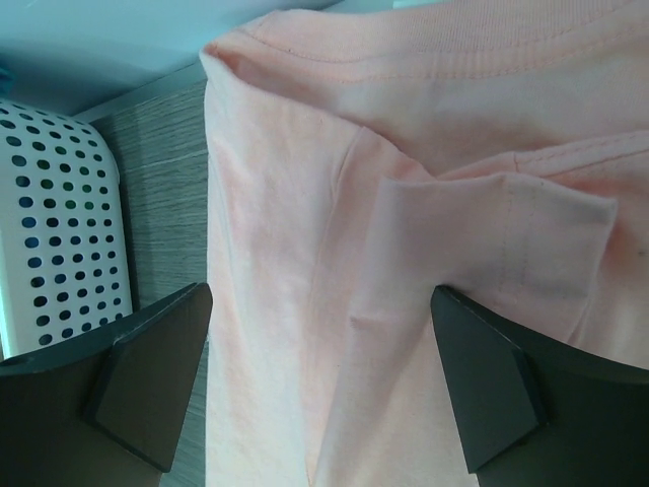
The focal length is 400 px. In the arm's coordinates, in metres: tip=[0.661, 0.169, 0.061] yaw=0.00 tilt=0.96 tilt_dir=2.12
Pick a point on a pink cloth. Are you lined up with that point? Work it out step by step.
Pink cloth: at (402, 152)
Going straight down, the gripper lands at: (354, 281)
Error right in the picture ~ 0.021 m
Error up in the picture ~ 0.052 m
Picture right, in the arm's axes = (cos(yaw), sin(yaw)) = (cos(0.00), sin(0.00)) = (1.000, 0.000)
Picture up, in the arm's axes = (-sin(yaw), cos(yaw)) = (0.000, 1.000)
Move = error right * picture right + error up * picture up = 0.021 * (1.000, 0.000) + 0.052 * (0.000, 1.000) = (0.021, 0.052) m
Goal = tip + move = (0.661, 0.169) + (0.021, 0.052) = (0.682, 0.221) m
Length of the move = sqrt(0.021**2 + 0.052**2) = 0.056 m
Lined up (within 0.02 m)? 0.056 >= 0.02, so no
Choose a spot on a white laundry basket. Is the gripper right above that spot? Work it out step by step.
White laundry basket: at (64, 273)
Going straight down, the gripper lands at: (354, 281)
Error right in the picture ~ -0.178 m
Error up in the picture ~ -0.011 m (as if seen from straight overhead; perspective puts the point's pixel above the landing spot)
Picture right, in the arm's axes = (cos(yaw), sin(yaw)) = (cos(0.00), sin(0.00)) = (1.000, 0.000)
Picture up, in the arm's axes = (-sin(yaw), cos(yaw)) = (0.000, 1.000)
Move = error right * picture right + error up * picture up = -0.178 * (1.000, 0.000) + (-0.011) * (0.000, 1.000) = (-0.178, -0.011) m
Goal = tip + move = (0.661, 0.169) + (-0.178, -0.011) = (0.483, 0.158) m
Length of the move = sqrt((-0.178)**2 + (-0.011)**2) = 0.178 m
Lined up (within 0.02 m)? 0.178 >= 0.02, so no
